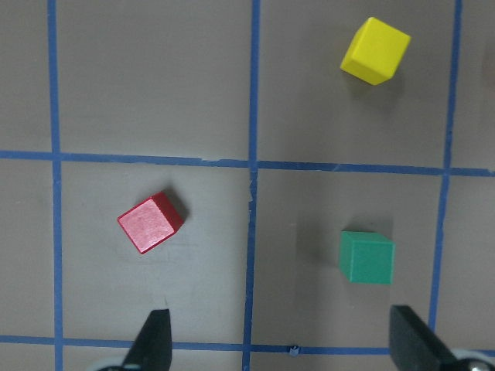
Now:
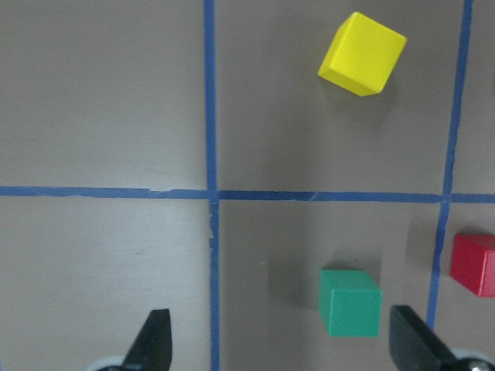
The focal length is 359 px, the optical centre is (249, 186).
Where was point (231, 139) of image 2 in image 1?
[269, 118]
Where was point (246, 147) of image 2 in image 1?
[281, 125]
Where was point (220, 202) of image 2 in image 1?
[259, 170]
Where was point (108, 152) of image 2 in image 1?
[169, 127]
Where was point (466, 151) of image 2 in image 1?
[462, 132]
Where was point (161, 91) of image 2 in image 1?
[214, 79]
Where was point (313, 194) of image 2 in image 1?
[336, 165]
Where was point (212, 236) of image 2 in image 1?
[251, 199]
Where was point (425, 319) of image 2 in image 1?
[432, 278]
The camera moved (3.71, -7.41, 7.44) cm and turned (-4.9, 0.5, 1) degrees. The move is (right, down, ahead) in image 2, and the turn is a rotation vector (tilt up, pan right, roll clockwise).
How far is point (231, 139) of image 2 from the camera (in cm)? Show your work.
Match in image 1: (269, 118)
Lens distortion: small
Corrected for the turn = (269, 118) rotated by (4.9, -0.5, -1) degrees = (265, 85)
Shift in y = 85 - 139 = -54 px
Pixels from centre = 85 - 186 = -101 px
Depth = (focal length × move down - pixels from centre × move ahead) / shift = (359 × (-7.41) - (-101) × 7.44) / (-54) = (-2660.19 - (-751.44)) / (-54) = -1908.75 / (-54) = 35.3 cm
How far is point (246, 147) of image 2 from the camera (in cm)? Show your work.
Match in image 1: (281, 125)
Lens distortion: small
Corrected for the turn = (281, 125) rotated by (4.9, -0.5, -1) degrees = (277, 92)
Shift in y = 92 - 147 = -55 px
Pixels from centre = 92 - 186 = -94 px
Depth = (focal length × move down - pixels from centre × move ahead) / shift = (359 × (-7.41) - (-94) × 7.44) / (-55) = (-2660.19 - (-699.36)) / (-55) = -1960.83 / (-55) = 35.7 cm
